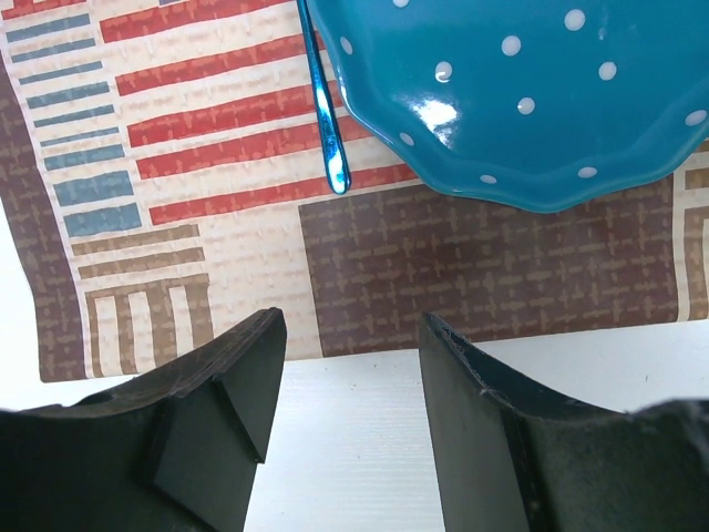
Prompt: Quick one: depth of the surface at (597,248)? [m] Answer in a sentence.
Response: The range from the camera to the surface at (597,248) is 0.215 m.

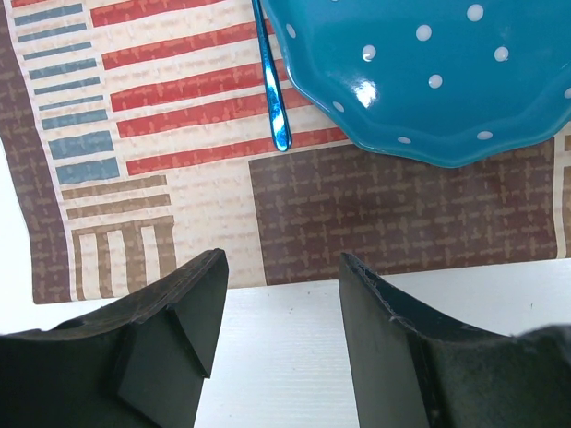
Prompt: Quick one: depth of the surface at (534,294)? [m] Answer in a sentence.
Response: The range from the camera to the surface at (534,294) is 0.229 m.

